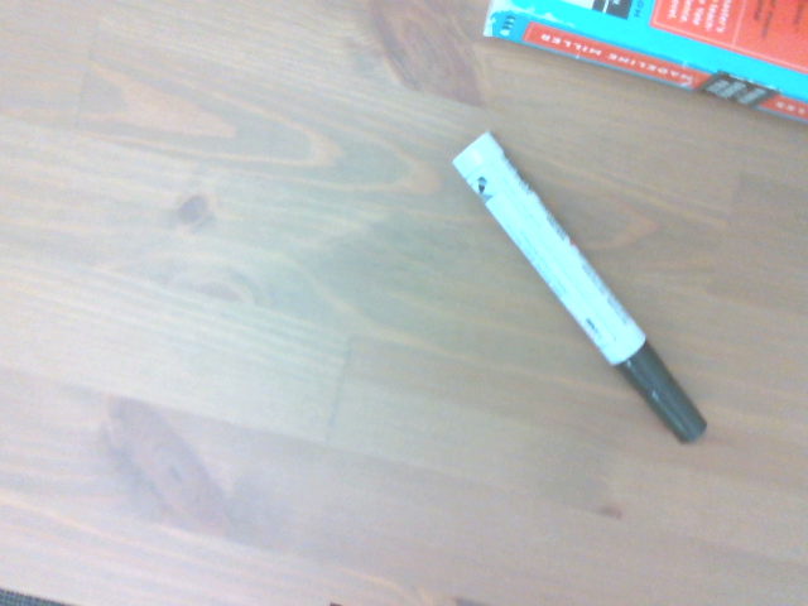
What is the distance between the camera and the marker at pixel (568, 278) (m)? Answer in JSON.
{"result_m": 0.28}
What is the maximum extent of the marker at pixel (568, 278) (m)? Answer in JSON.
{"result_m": 0.14}
